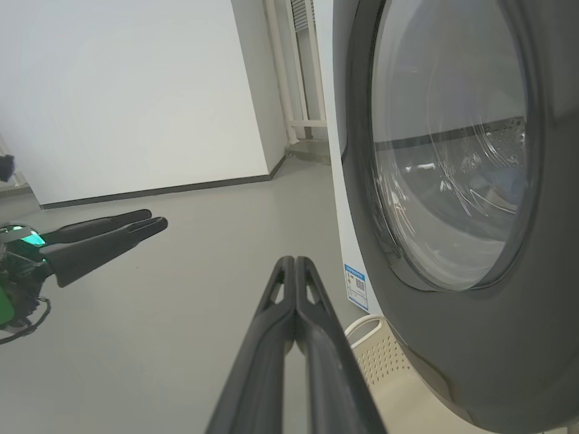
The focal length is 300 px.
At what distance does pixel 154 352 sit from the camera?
661 mm

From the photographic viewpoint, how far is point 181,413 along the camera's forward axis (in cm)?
51.9

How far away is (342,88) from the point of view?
428 mm

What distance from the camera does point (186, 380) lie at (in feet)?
1.912

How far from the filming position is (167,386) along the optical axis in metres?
0.576

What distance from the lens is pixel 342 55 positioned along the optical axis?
40.9 centimetres

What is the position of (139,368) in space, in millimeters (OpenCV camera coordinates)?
(-322, 326, 628)

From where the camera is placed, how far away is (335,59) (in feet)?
1.387

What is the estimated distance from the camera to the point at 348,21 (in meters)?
0.388

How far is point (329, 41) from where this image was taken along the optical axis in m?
0.444
